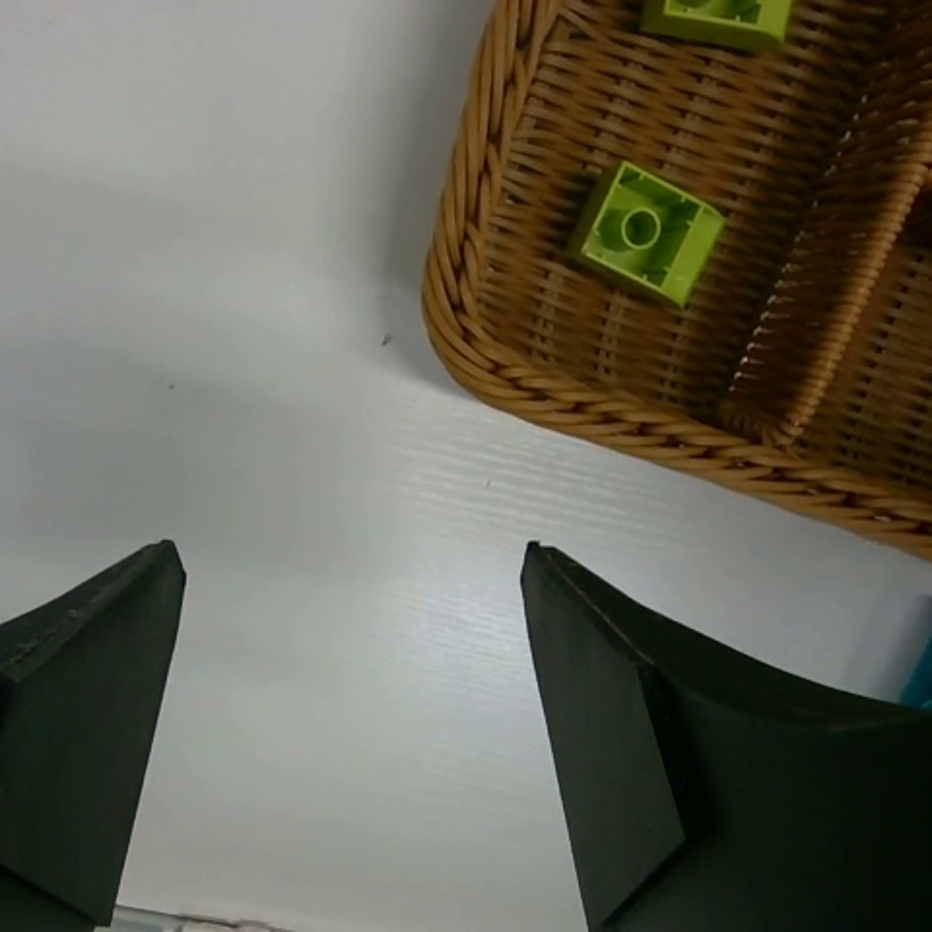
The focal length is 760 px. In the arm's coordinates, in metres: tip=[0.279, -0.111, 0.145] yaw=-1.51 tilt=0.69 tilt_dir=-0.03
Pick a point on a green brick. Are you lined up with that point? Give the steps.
Green brick: pixel (641, 232)
Going straight down, the gripper lands at: (335, 448)
Offset right in the picture ≈ 0.103 m
Offset up in the picture ≈ 0.076 m
Picture right, in the arm's axes = (cos(yaw), sin(yaw)) = (cos(-1.51), sin(-1.51)) = (0.061, -0.998)
Picture up, in the arm's axes = (-sin(yaw), cos(yaw)) = (0.998, 0.061)
Move = offset right × picture right + offset up × picture up = 0.103 × (0.061, -0.998) + 0.076 × (0.998, 0.061) = (0.082, -0.098) m
Goal = tip + move = (0.279, -0.111) + (0.082, -0.098) = (0.361, -0.209) m
Length of the move = √(0.082² + (-0.098)²) = 0.128 m
Lined up (within 0.02 m)? 0.128 ≥ 0.02, so no
